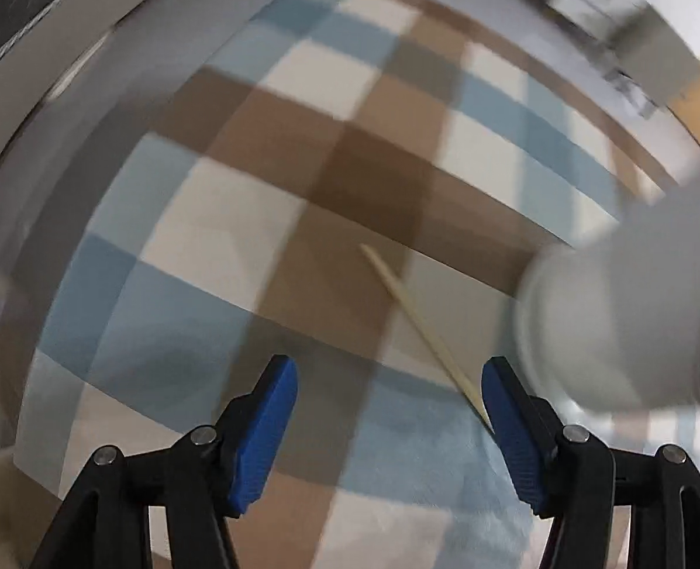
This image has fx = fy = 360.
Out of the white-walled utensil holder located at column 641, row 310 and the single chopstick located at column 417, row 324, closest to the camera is the white-walled utensil holder.
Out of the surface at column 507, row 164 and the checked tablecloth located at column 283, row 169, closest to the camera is the checked tablecloth located at column 283, row 169.
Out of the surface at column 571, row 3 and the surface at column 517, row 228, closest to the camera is the surface at column 517, row 228.
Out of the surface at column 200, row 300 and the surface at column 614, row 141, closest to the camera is the surface at column 200, row 300.
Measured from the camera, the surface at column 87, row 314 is 5.3 inches away.
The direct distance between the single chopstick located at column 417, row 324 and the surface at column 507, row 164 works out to 5.7 inches.
